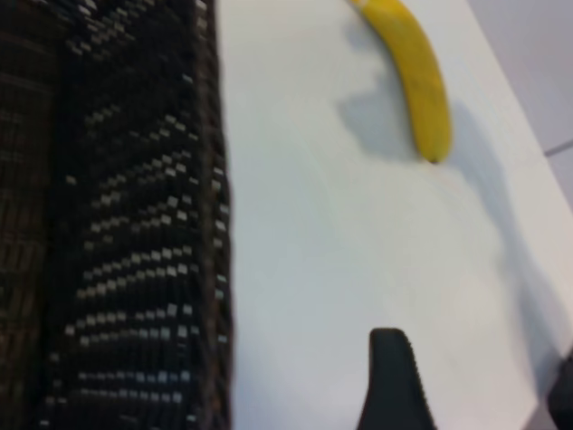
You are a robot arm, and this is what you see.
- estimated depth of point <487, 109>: 20.7 inches
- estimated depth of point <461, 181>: 17.0 inches
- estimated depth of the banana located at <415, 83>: 14.8 inches
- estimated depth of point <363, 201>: 12.7 inches
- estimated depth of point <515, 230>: 19.2 inches
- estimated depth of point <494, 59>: 22.9 inches
